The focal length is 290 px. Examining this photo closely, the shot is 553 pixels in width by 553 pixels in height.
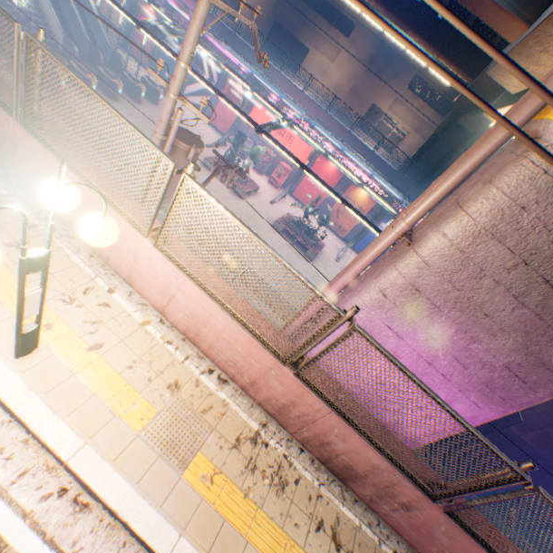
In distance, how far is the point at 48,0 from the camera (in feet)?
63.6

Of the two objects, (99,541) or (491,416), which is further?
(491,416)

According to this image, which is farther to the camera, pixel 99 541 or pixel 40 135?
pixel 40 135

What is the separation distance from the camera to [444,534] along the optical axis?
394cm

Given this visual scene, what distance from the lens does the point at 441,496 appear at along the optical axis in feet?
11.9

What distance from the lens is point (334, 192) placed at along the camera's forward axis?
12.1 metres

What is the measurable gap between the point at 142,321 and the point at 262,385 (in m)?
2.01

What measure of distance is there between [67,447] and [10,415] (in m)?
0.71

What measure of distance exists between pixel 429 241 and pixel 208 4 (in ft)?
16.1

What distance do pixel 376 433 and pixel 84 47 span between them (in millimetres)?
30951

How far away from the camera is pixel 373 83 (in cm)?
3807

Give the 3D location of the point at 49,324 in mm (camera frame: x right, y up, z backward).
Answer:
(-2831, -591, -3571)

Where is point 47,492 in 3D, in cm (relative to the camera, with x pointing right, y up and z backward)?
(-224, -211, -281)

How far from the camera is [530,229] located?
11.7 ft

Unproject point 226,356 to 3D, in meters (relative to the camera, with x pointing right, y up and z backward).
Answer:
(-0.74, -1.18, -4.27)

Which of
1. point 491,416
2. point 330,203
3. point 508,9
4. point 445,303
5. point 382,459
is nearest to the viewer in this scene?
point 382,459

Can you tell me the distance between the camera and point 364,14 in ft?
5.87

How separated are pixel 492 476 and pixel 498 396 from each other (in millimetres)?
1576

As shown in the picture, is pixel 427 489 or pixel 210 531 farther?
pixel 427 489

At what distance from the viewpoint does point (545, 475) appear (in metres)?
15.2

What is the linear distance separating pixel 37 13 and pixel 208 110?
499 inches

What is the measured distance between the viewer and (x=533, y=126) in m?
3.59

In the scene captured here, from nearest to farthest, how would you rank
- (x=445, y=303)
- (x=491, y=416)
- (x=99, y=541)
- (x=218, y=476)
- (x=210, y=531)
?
(x=99, y=541), (x=210, y=531), (x=218, y=476), (x=445, y=303), (x=491, y=416)
